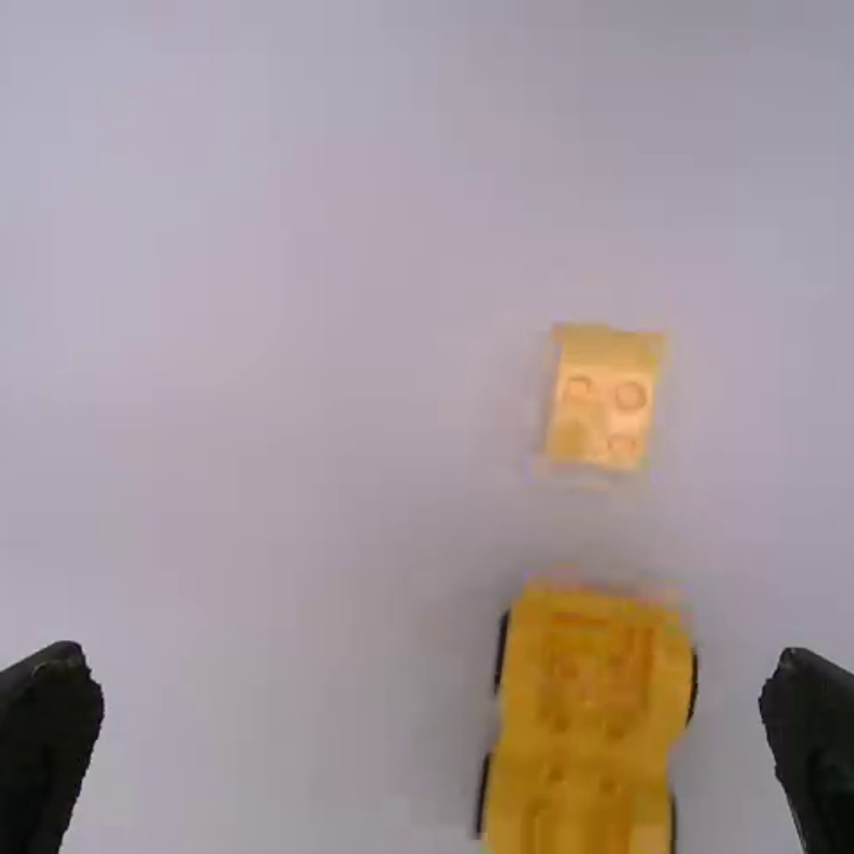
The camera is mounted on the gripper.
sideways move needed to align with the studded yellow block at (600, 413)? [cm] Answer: Just about 5.4 cm right.
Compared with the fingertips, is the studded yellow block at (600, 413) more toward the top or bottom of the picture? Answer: The studded yellow block at (600, 413) is closer to the top edge than the fingertips.
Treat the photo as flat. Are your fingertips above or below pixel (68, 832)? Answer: The fingertips appear above pixel (68, 832) in the photo.
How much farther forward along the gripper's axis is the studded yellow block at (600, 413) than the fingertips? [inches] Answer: It's 5.0 in.
